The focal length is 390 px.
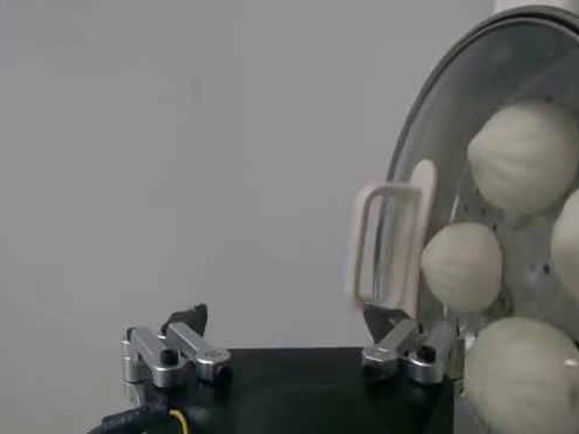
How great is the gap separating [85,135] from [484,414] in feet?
1.839

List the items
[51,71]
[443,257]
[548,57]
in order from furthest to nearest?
1. [51,71]
2. [443,257]
3. [548,57]

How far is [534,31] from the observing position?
0.224 m

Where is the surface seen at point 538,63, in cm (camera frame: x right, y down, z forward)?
(16.6, -10.3, 26.9)

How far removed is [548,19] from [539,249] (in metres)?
0.158

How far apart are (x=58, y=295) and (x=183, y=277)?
0.183m

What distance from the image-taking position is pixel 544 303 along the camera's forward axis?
0.897ft

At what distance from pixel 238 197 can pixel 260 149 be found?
0.076m

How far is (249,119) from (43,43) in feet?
1.030

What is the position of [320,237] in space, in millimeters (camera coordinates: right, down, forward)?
(43, 30, 569)

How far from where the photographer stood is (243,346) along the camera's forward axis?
1.846 feet

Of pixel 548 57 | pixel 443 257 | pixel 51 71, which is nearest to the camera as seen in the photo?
pixel 548 57

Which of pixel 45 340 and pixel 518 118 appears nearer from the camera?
pixel 518 118

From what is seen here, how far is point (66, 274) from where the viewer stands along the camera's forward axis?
1.763 feet

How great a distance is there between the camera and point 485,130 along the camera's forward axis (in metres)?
0.282

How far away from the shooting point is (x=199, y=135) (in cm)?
54.9

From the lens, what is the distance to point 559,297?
0.262 meters

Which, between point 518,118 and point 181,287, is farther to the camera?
point 181,287

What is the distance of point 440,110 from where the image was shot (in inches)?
12.86

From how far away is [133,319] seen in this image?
0.547m

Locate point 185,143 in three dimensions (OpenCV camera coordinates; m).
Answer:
(-0.149, -0.105, 0.548)

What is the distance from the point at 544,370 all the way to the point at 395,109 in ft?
1.385
